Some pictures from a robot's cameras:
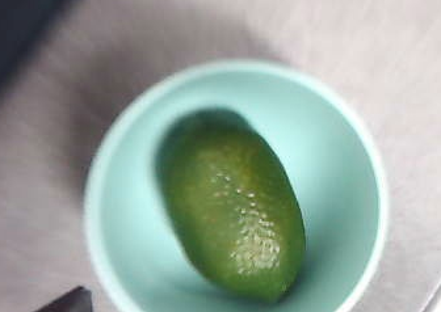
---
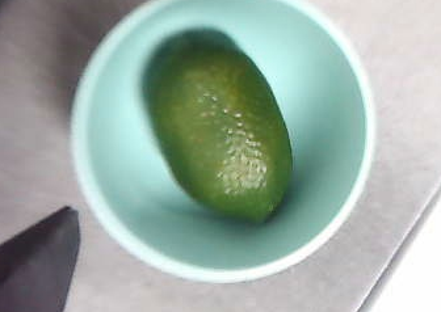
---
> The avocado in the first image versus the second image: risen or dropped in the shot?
Dropped
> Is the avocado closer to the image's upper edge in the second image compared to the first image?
Yes
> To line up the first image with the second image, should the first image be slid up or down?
Up
